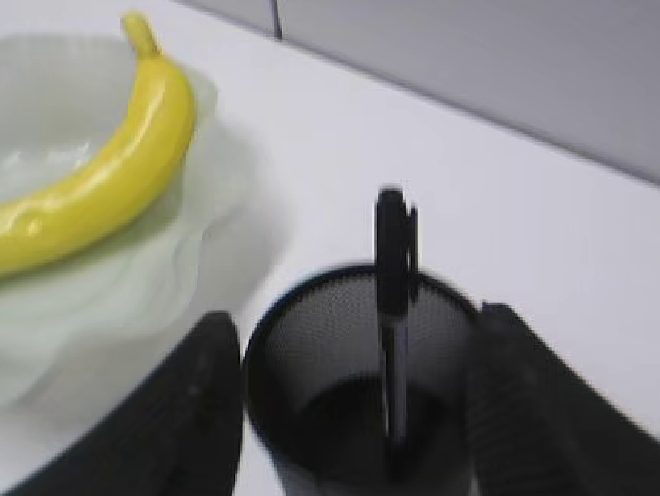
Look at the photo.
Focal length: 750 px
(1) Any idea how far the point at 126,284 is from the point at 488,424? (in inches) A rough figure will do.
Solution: 11 in.
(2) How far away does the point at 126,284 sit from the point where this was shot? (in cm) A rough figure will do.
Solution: 37 cm.
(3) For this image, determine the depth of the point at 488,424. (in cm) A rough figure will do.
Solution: 11 cm.
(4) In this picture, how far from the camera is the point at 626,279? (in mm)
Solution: 359 mm.
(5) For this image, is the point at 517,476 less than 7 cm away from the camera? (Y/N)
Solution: N.
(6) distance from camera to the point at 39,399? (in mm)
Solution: 332 mm.
